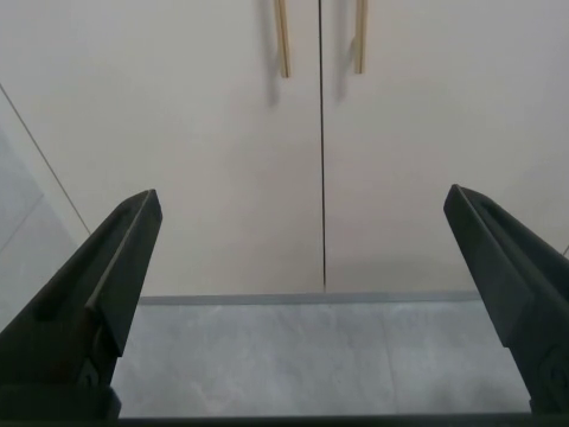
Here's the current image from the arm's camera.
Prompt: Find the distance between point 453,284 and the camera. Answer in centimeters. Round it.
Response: Its depth is about 72 cm.

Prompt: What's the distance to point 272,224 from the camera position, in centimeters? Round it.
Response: I'd say 61 cm.

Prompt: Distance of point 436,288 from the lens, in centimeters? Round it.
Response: Approximately 73 cm.

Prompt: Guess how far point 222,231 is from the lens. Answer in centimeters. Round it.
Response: 62 cm or so.

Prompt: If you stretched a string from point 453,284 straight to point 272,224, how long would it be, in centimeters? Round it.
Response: ~37 cm

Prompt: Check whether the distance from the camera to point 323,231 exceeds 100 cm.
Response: Nope

